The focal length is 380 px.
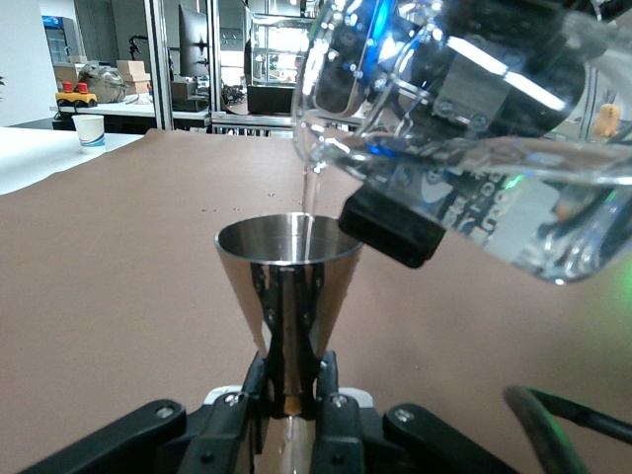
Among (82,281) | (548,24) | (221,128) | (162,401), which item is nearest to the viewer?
(548,24)

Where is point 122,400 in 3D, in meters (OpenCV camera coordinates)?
(-0.132, 0.107, 0.255)

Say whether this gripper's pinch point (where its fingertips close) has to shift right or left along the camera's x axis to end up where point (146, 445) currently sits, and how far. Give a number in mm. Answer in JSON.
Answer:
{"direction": "left", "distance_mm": 36}

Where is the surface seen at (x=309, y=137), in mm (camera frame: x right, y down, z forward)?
(-3, -33, 122)

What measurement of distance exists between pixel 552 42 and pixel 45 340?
36.8cm

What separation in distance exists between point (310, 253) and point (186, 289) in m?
0.29

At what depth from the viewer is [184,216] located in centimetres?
56.2

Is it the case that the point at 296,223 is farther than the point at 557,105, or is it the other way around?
the point at 296,223

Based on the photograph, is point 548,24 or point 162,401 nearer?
point 548,24

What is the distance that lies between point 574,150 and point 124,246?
47.4 cm

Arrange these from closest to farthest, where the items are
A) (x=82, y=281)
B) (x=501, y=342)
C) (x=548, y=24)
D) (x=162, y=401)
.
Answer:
1. (x=548, y=24)
2. (x=162, y=401)
3. (x=501, y=342)
4. (x=82, y=281)

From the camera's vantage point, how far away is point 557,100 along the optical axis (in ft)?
0.31

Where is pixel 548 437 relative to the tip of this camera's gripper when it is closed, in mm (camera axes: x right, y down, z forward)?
(122, 33, 20)

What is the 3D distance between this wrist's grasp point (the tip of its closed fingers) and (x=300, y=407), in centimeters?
3.4

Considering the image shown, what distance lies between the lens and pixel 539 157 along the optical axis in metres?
0.10

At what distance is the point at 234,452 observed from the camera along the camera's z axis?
0.292 feet

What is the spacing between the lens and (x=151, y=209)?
0.58 meters

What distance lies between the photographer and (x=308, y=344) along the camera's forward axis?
0.11 m

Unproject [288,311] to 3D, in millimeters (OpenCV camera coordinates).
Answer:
(-8, 19, 104)

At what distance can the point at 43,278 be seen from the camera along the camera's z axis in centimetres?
38.4

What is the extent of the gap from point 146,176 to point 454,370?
0.66 meters

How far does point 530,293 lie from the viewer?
41.7 centimetres

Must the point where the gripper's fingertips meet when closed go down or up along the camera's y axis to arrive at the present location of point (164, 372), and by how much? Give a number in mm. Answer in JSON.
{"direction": "down", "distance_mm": 34}

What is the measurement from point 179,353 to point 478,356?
243 mm

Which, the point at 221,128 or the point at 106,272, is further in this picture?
the point at 221,128

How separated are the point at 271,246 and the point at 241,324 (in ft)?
0.74

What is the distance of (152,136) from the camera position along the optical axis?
111.1 cm
